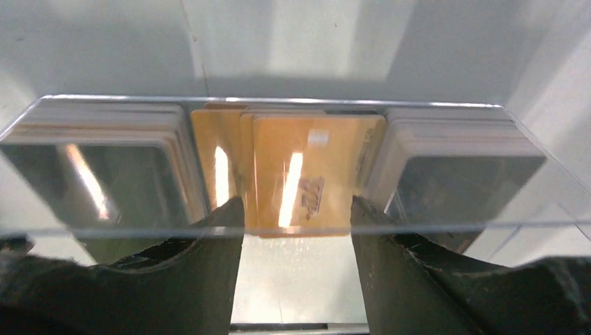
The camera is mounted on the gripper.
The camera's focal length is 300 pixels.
Q: which one closer to camera, the spot at [162, 21] or the spot at [316, 105]?
A: The spot at [162, 21].
Q: Report the depth value at the spot at [404, 21]. Give it in cm. No need to be exact.
A: 10 centimetres.
Q: What's the z-distance of the spot at [466, 90] from the camera (cm)? No need to be exact.
A: 12 centimetres.
